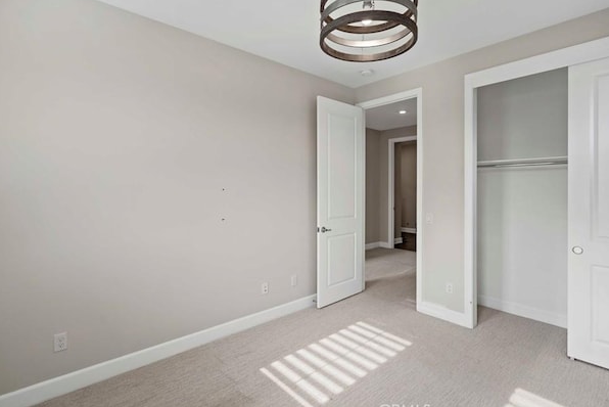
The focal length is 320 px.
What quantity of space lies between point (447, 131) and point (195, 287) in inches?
114

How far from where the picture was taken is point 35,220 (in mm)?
2046

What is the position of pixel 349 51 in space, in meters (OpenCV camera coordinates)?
(0.46, -1.52, 3.18)

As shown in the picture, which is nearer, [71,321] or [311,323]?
[71,321]

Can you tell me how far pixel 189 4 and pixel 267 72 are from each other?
3.50 feet

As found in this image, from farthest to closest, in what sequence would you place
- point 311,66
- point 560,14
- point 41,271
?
point 311,66 → point 560,14 → point 41,271

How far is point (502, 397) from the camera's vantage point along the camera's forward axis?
208 centimetres

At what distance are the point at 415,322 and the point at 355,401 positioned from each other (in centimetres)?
145

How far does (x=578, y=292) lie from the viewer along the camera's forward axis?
2488 mm

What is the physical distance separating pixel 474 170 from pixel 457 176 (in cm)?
18

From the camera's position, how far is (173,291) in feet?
8.76

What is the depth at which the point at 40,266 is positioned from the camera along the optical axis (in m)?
2.07

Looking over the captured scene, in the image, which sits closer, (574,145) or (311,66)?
(574,145)

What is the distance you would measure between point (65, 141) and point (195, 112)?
3.22 ft

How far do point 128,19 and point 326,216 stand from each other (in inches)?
100

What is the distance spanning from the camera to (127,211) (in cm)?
242

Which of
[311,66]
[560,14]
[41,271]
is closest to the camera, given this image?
[41,271]

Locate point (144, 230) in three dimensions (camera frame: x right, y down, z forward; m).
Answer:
(-1.26, 0.21, 2.50)

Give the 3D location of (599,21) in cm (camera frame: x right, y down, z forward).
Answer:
(224, -138, 240)

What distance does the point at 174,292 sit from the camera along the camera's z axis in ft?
8.79

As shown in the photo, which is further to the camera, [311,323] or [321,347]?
[311,323]

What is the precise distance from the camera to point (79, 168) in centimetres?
220

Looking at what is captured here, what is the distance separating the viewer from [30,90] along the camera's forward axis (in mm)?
2015
